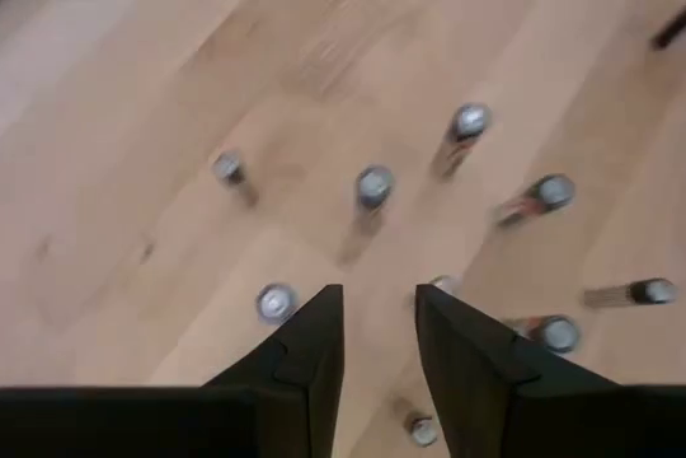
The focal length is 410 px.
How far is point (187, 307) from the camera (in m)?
0.196
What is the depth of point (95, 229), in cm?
20.3
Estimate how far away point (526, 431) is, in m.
0.056
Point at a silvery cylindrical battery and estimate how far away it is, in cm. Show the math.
Location: (471, 116)
Endpoints: (445, 129), (472, 147)
Span in the image = sqrt((472 - 445)^2 + (147 - 129)^2) = 32 px
Physical span ≈ 1.4 cm
Distance from the camera = focal length * physical span / span in the image = 410 * 1.4 / 32 = 17.9 cm
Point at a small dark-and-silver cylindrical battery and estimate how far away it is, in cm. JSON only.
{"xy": [652, 291], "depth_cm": 16.3}
